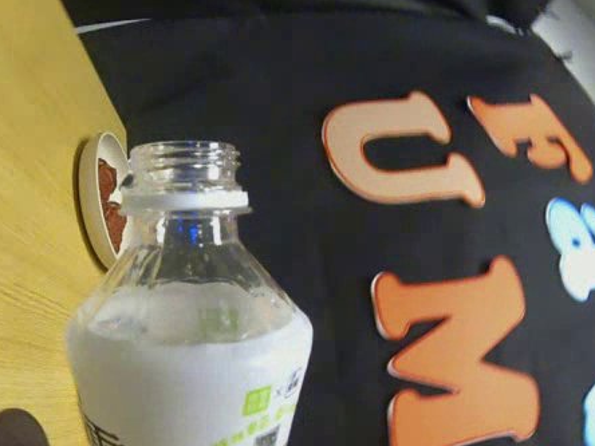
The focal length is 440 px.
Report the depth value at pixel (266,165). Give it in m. 0.773 m.
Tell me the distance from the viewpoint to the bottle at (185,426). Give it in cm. 7.5 cm.
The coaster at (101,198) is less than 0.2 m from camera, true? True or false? False.
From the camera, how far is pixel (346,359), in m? 0.617 m.
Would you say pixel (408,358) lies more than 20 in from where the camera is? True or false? True.
